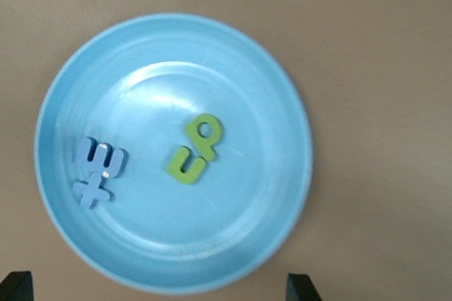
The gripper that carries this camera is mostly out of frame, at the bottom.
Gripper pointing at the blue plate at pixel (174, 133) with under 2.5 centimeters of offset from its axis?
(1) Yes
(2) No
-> (2) No
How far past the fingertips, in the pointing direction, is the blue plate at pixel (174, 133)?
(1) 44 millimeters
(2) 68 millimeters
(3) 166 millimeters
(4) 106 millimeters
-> (3) 166 millimeters
